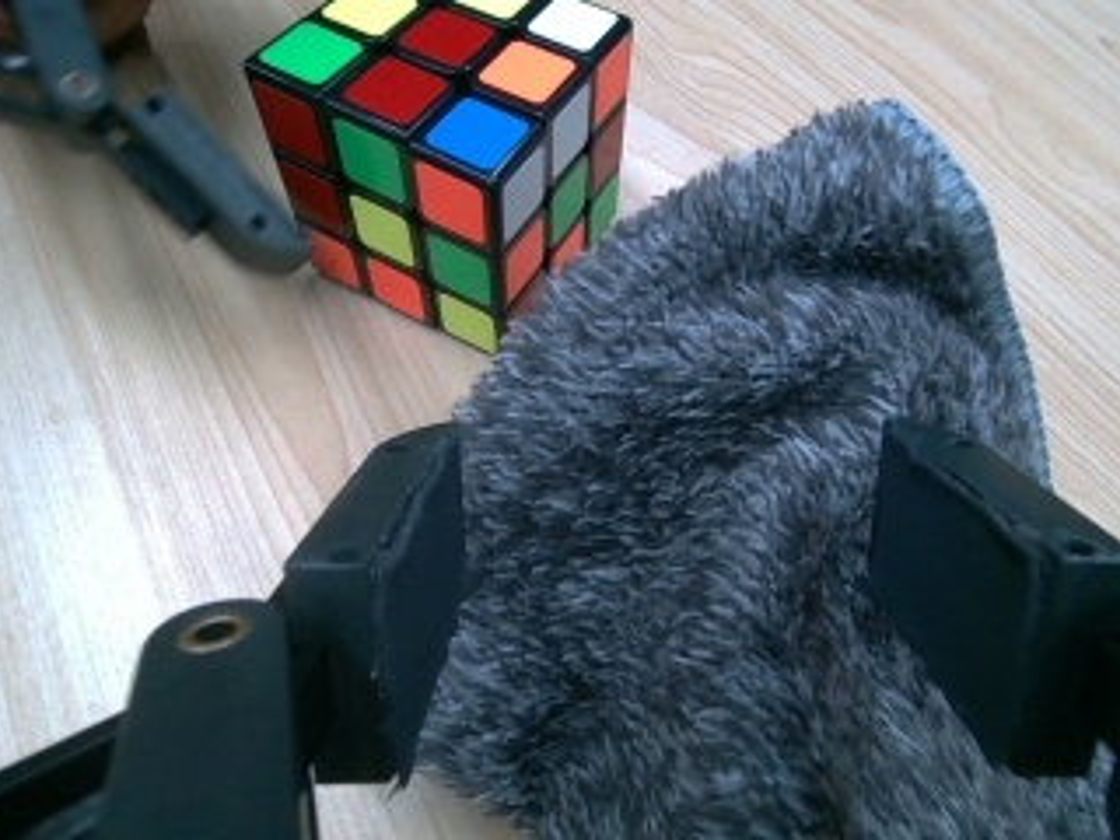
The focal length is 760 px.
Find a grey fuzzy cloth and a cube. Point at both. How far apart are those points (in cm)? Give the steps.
Grey fuzzy cloth: pixel (684, 694), depth ~ 10.5 cm
Cube: pixel (442, 103), depth ~ 14.0 cm
Gap across the image ~ 10.5 cm
Depth gap = 14.0 - 10.5 = 3.5 cm
Straight-line distance = sqrt(gap across the image**2 + depth gap**2) = sqrt(10.5**2 + 3.5**2) = 11.1 cm
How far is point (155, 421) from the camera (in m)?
0.164
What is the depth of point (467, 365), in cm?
17.7
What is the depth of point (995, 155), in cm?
23.0
